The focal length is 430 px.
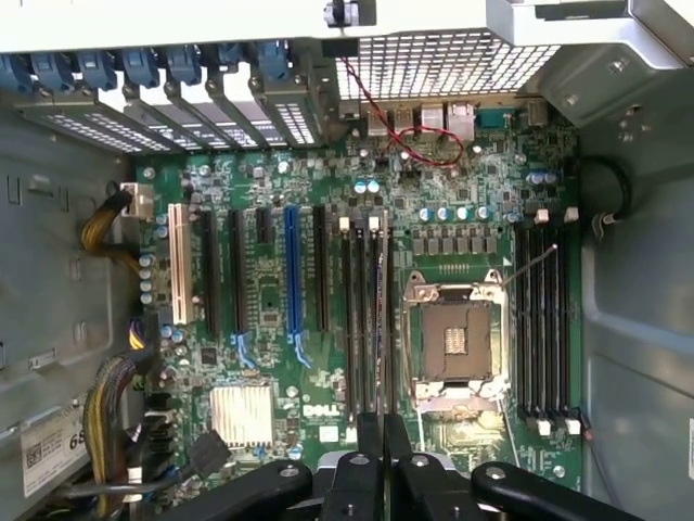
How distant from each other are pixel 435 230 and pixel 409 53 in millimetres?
133

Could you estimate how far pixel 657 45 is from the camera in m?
0.17

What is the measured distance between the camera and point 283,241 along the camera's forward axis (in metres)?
0.32

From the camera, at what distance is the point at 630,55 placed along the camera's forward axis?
17.5 cm

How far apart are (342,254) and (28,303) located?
0.19m

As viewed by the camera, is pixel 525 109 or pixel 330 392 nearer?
pixel 525 109

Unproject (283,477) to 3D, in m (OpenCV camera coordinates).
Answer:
(-0.013, 0.045, 0.090)

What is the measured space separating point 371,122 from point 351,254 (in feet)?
0.31

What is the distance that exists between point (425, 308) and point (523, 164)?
0.414ft

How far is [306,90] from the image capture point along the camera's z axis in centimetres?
20.2

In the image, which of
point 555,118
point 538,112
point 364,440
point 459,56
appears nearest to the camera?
point 364,440

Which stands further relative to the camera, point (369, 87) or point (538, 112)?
point (538, 112)

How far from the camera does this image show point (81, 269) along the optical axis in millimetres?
265

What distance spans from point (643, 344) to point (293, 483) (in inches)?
9.47

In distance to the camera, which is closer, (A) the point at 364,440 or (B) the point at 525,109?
(A) the point at 364,440

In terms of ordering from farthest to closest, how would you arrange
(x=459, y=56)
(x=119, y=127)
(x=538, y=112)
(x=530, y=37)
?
(x=538, y=112), (x=119, y=127), (x=459, y=56), (x=530, y=37)

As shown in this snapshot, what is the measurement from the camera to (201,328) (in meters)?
0.32

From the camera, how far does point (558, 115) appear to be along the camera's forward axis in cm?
30.5

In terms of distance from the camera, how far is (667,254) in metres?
0.22

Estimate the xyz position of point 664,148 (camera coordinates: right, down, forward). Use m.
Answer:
(0.165, -0.061, 0.219)

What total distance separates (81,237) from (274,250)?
0.408 feet

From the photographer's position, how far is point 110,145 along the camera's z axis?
0.28m

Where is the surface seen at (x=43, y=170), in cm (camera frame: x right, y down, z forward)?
(-16.8, -5.3, 23.5)
